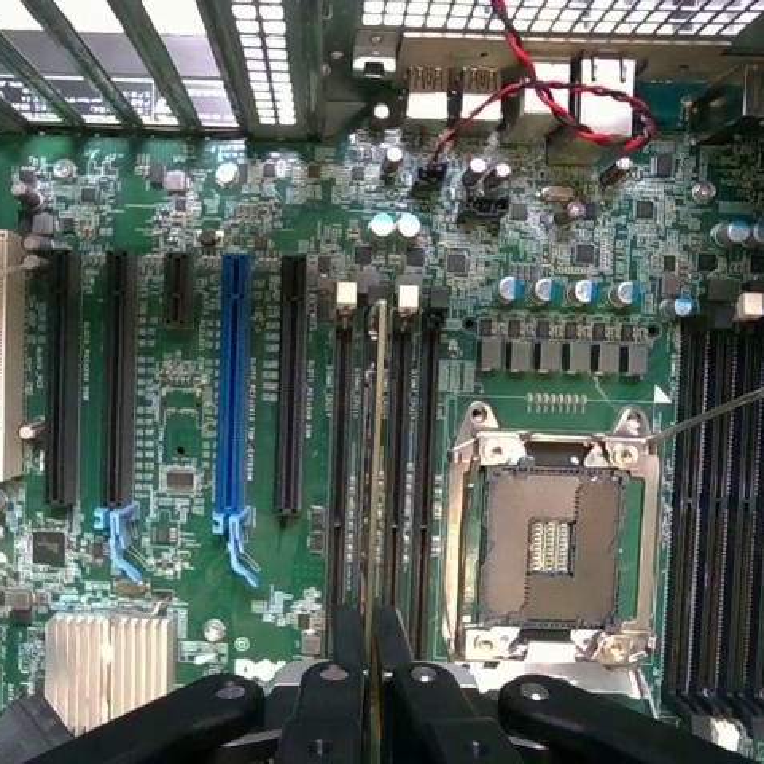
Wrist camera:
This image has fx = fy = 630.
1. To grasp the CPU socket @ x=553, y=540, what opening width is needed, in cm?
It's about 7.8 cm across.
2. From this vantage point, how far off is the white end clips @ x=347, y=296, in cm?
I'd estimate 20.8 cm.
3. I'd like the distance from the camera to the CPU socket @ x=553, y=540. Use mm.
About 228 mm from the camera.
